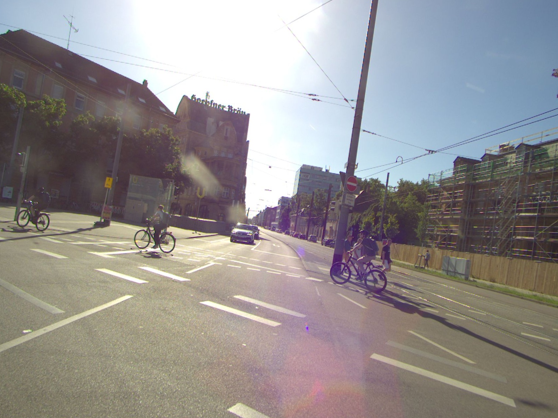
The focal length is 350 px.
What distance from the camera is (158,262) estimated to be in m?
10.3

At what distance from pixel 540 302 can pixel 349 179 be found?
12.8 m

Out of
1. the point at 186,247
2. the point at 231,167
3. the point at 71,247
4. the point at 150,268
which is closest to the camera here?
the point at 150,268

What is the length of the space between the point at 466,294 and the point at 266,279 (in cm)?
1049

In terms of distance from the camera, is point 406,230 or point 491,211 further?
point 406,230

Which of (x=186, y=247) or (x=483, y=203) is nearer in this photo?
(x=186, y=247)

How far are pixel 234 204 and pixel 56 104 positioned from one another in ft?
83.7

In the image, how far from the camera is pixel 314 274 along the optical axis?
13.2m

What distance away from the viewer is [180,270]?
9.30m

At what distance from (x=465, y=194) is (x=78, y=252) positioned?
42691mm

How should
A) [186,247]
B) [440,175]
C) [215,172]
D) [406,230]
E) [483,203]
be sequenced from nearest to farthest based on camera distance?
[186,247], [483,203], [440,175], [406,230], [215,172]

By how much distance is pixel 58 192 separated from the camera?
4323 cm

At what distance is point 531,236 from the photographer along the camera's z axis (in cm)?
3231

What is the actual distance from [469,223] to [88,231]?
4013 cm

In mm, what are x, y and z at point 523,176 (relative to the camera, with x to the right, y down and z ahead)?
(22955, -2879, 32744)

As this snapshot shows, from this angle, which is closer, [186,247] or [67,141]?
[186,247]

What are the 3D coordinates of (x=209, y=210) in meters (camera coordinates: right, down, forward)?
(-12.70, 0.25, 62.97)

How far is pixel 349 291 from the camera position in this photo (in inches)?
396

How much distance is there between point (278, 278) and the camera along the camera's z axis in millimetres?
10471

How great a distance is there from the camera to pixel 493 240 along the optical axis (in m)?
37.4

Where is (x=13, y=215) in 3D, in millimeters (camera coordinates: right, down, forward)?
(-14949, 381, 19465)

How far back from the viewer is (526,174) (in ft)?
107

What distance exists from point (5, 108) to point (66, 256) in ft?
117
